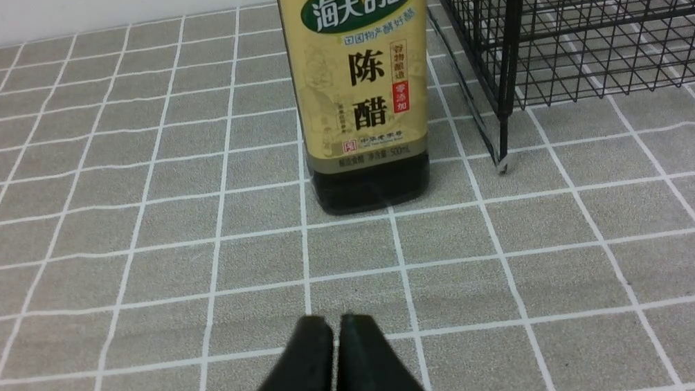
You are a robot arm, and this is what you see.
(1) For this image, determine the depth of the tall bottle near [360, 86]. (in metres) Round it.
Solution: roughly 0.29 m
(2) How far does the camera sit from the spot at pixel [457, 28]? (in metres) Round it.
Solution: roughly 0.45 m
(3) How far back from the lens is the spot at pixel [513, 161]? (in metres) Round it.
Solution: roughly 0.37 m
(4) Which sits closer to the camera, the spot at pixel [196, 109] or the spot at pixel [115, 239], in this frame?
Solution: the spot at pixel [115, 239]
